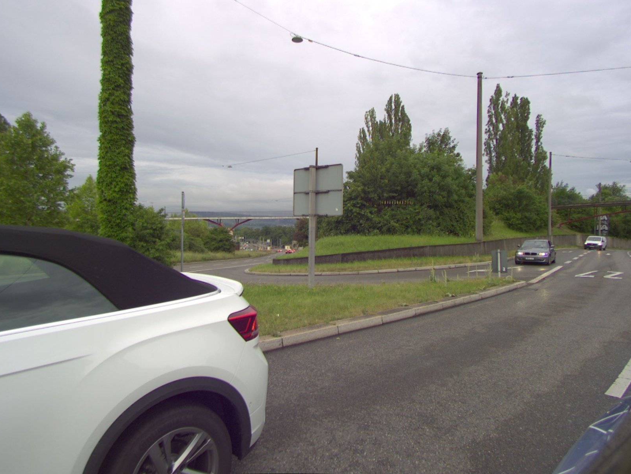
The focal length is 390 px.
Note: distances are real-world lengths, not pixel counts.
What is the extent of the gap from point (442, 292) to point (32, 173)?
93.8ft

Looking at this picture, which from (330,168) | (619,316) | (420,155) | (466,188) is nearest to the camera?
(619,316)

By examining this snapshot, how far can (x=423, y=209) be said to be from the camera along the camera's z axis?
3119 cm

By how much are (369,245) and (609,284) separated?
13240 mm

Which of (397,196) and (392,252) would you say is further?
(397,196)

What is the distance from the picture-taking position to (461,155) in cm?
3478

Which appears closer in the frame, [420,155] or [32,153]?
[32,153]

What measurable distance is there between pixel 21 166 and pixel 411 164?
2871 centimetres

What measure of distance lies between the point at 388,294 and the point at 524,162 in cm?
7633

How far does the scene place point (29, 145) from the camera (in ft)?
83.9

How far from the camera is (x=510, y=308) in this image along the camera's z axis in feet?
28.8

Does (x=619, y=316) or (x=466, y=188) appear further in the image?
(x=466, y=188)

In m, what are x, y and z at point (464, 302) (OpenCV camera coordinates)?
(3.47, 1.47, 9.43)

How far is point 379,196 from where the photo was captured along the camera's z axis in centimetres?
3316

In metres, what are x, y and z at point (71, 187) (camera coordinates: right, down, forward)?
(-18.37, -3.60, 28.25)

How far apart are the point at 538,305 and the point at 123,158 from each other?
12.2 m

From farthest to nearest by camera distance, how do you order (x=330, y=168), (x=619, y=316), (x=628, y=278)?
(x=628, y=278)
(x=330, y=168)
(x=619, y=316)

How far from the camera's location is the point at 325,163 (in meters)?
12.1

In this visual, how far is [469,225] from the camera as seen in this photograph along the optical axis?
3111 centimetres

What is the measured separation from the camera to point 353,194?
3243cm

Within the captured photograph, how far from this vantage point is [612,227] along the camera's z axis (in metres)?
77.2

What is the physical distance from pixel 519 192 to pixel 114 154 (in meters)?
43.6

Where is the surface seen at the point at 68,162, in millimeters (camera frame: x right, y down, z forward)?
(-18199, -5263, 27638)
